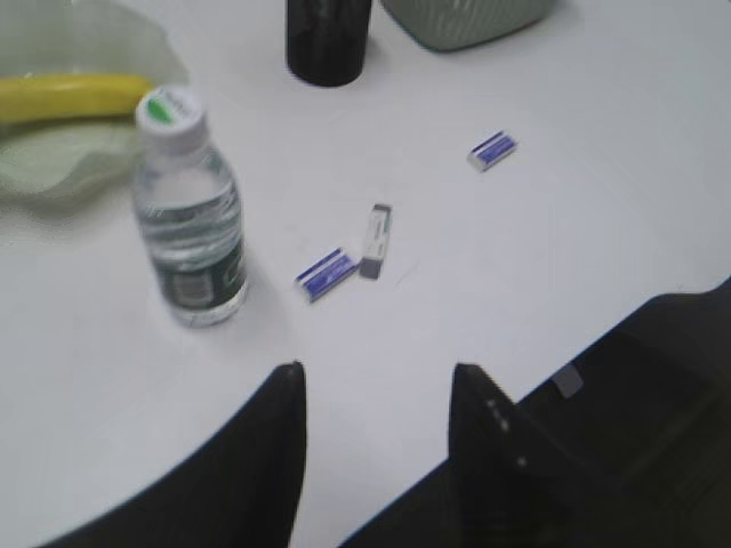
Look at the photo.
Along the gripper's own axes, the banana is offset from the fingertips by 25.5cm left, 3.1cm up and 35.8cm forward.
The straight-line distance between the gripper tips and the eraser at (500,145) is 42.9cm.
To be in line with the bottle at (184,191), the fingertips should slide 9.7cm left.
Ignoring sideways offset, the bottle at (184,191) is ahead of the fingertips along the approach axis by 18.2cm.
